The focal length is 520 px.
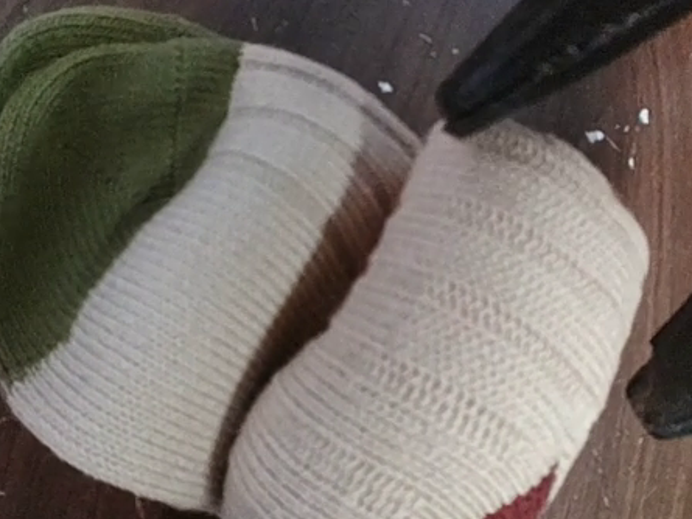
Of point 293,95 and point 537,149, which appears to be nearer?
point 537,149

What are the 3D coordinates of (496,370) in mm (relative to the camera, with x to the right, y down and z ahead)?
(18, 13, 60)

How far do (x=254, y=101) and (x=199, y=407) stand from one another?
0.170 ft

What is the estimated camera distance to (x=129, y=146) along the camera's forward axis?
0.081 m

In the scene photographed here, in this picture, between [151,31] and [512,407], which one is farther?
[151,31]

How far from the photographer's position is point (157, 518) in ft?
0.280

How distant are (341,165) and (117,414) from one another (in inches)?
2.04

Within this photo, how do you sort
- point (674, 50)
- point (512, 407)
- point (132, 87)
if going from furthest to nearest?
point (674, 50) → point (132, 87) → point (512, 407)

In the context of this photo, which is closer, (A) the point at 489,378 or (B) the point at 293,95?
(A) the point at 489,378

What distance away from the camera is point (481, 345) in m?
0.061

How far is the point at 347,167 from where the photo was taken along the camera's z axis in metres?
0.086

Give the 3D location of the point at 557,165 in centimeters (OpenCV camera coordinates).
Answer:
(2.8, -1.3, 6.6)

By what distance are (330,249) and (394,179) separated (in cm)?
1.8

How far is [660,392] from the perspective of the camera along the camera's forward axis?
0.071 m

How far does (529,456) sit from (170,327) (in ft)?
0.168

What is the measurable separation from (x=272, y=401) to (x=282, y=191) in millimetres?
32

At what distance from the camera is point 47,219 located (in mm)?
73

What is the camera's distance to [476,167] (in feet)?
0.226

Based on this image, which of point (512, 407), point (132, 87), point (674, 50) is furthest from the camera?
point (674, 50)

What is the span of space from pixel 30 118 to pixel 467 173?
2.65 inches

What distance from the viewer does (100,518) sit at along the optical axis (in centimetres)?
8.2

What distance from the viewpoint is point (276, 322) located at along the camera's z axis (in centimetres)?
7.6

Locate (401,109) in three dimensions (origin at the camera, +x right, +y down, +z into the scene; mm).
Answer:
(13, -37, 123)
